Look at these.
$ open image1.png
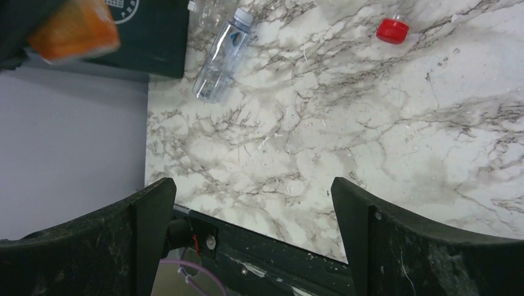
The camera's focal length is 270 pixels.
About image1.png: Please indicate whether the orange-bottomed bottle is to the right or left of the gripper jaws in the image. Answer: Left
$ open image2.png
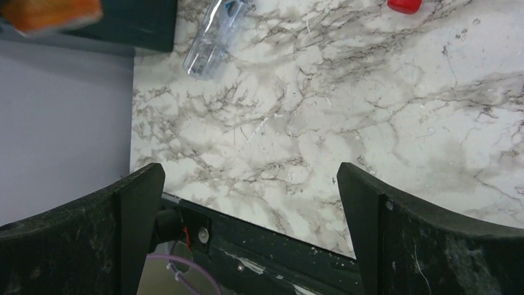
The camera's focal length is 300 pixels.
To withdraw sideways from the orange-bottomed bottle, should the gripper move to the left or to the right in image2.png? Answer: Right
